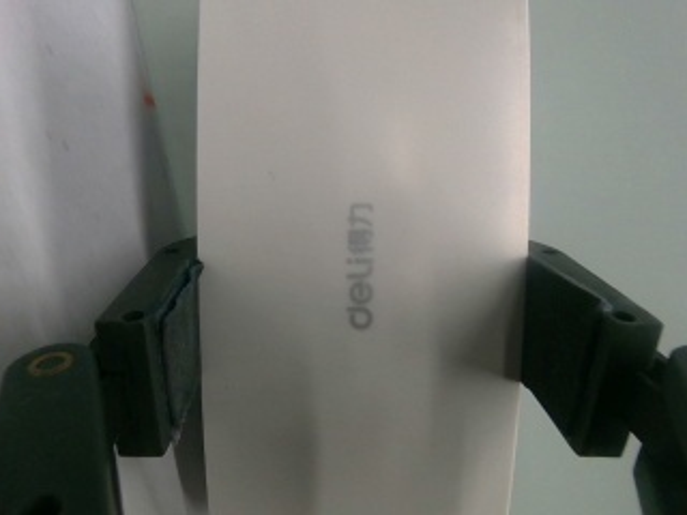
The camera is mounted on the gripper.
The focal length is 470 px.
In this image, the depth of point <228, 288> is roughly 8.6cm.
In this image, the depth of the flat white plastic eraser block @ <361, 258> is roughly 8.7cm.
In this image, the depth of point <123, 303> is roughly 6.8cm.
In this image, the depth of point <144, 170> is roughly 11.0cm.
In this image, the depth of point <71, 370> is roughly 5.9cm.
In this image, the depth of point <181, 245> is roughly 9.9cm.
